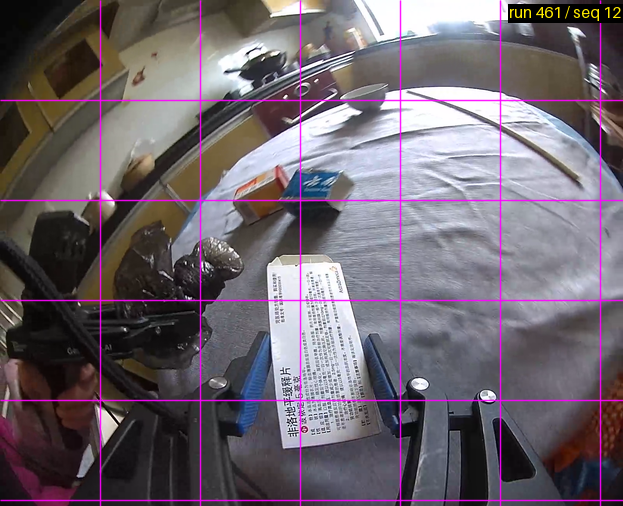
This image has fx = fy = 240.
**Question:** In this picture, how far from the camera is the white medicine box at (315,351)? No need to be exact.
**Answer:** The distance between the lens and the white medicine box at (315,351) is 4 in.

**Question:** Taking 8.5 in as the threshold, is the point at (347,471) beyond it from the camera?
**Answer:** No

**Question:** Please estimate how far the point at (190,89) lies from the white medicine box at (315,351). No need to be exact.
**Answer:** The segment joining the point at (190,89) and the white medicine box at (315,351) has a length of 60 in.

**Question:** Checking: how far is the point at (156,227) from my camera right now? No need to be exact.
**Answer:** Along the camera's viewing axis, the point at (156,227) is 7 in out.

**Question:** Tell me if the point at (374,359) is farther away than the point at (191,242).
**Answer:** No

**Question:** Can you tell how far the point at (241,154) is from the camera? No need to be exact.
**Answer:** Along the camera's viewing axis, the point at (241,154) is 29 in out.

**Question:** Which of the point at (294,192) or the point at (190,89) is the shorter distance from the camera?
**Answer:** Looking at the point at (294,192) and the point at (190,89), what sits nearer the lens is the point at (294,192).

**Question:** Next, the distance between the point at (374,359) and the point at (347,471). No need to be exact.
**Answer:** Measured point to point, the point at (374,359) and the point at (347,471) are 3 in apart.

